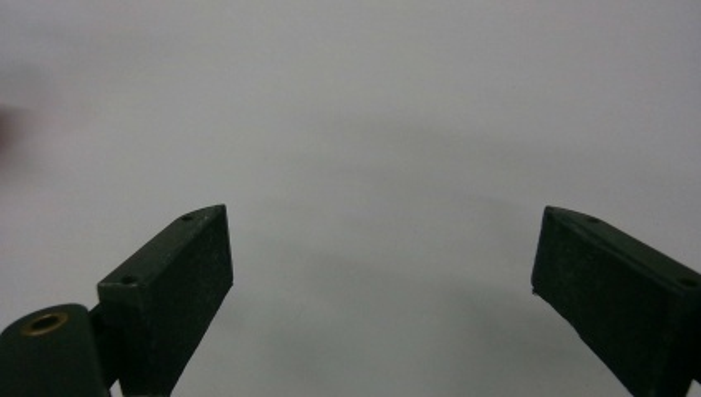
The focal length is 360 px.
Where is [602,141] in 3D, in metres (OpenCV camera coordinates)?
(0.107, -0.025, 0.151)

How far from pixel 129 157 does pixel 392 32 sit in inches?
5.81

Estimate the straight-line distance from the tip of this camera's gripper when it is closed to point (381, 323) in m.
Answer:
0.03

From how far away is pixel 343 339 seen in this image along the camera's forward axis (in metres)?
0.11

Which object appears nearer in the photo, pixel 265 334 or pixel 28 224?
pixel 265 334

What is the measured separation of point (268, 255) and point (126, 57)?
152 millimetres

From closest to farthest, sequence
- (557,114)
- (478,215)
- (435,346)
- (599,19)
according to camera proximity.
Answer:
1. (435,346)
2. (478,215)
3. (557,114)
4. (599,19)

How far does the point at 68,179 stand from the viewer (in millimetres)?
151

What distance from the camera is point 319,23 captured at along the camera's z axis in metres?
0.20

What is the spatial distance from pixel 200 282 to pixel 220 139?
0.321 ft

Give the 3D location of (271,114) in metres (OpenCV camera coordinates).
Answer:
(-0.036, -0.039, 0.167)

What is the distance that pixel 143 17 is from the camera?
217 millimetres

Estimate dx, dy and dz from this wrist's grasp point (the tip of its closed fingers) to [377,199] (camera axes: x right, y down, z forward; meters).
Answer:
(0.002, -0.008, 0.027)

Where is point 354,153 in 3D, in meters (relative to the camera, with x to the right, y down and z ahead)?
(0.002, -0.020, 0.152)

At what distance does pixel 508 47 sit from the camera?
187mm

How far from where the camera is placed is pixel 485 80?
174 millimetres

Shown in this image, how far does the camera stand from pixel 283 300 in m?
0.12

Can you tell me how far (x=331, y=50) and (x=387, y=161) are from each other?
8.0 centimetres

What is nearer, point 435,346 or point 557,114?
point 435,346

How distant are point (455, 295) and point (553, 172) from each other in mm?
68

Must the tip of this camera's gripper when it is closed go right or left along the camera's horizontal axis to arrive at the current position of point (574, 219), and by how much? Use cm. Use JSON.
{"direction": "right", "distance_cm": 4.3}

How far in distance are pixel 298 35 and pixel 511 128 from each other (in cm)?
12.4

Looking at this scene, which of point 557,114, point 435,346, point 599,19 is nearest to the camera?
point 435,346

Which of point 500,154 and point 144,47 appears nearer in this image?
point 500,154

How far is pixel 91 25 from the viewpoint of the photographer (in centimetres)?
21.5

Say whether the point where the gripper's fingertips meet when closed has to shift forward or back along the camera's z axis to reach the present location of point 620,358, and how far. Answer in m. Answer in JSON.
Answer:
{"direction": "back", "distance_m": 0.044}

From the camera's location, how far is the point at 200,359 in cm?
11.0
